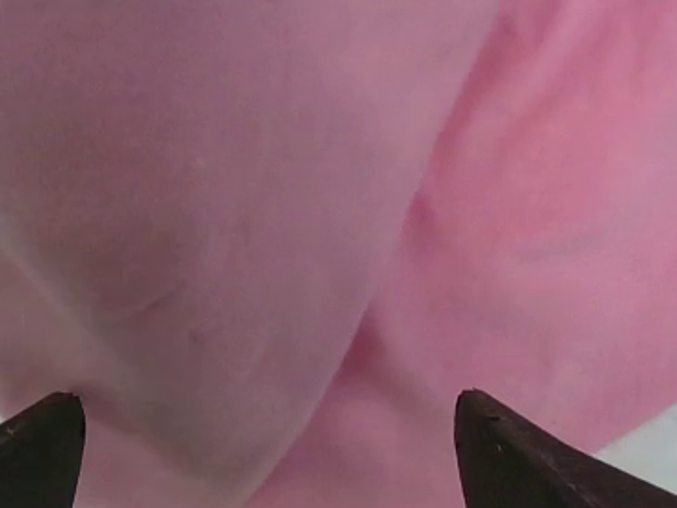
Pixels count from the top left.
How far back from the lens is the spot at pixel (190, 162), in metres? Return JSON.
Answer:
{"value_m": 0.142}
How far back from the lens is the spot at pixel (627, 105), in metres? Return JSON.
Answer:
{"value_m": 0.199}
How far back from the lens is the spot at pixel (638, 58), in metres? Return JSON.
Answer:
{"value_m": 0.199}
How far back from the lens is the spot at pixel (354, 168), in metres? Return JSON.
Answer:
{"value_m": 0.176}
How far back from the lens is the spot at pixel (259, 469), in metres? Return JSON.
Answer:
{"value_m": 0.189}
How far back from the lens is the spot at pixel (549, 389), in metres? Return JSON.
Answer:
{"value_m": 0.203}
